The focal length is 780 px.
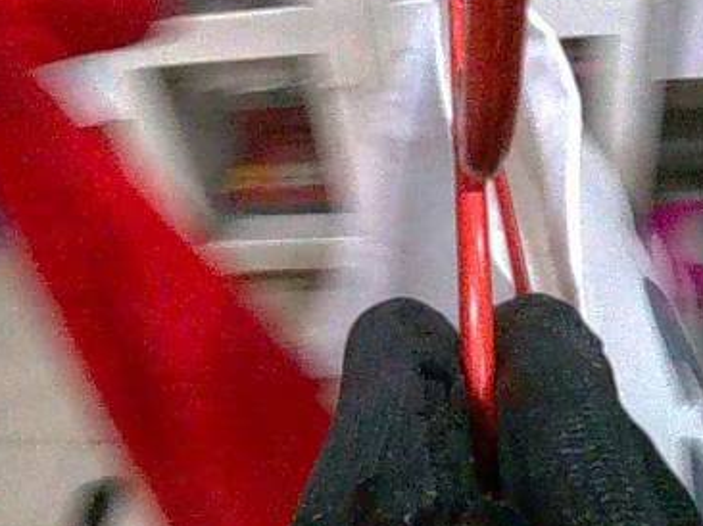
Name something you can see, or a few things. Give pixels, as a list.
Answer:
- red hanger [479, 227]

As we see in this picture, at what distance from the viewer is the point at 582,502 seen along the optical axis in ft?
0.20

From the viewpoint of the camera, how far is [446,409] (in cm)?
7.2

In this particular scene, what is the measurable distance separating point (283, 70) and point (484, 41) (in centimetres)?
93.3

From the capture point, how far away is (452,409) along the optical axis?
72 mm

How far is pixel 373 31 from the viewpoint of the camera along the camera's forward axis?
0.88 m

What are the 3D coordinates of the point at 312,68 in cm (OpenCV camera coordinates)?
(-4.4, -23.2, 93.6)

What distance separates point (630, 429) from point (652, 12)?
2.806 feet

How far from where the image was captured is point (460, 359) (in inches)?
3.26

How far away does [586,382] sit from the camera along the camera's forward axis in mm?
73

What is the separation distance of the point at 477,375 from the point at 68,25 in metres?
0.27

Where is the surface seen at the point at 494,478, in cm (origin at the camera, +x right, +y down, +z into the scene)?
(1.4, 2.1, 7.5)

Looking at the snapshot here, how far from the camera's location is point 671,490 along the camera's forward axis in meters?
0.06

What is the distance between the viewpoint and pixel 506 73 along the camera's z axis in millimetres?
74
